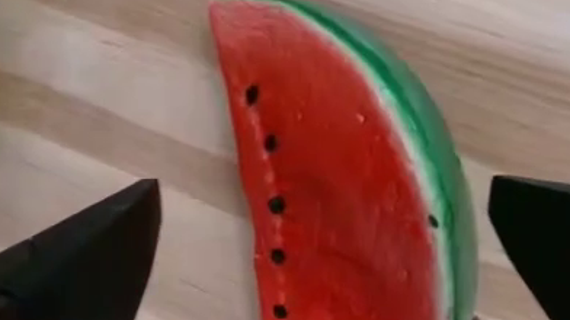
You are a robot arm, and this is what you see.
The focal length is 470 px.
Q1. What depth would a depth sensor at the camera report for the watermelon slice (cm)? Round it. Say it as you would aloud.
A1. Twelve centimetres

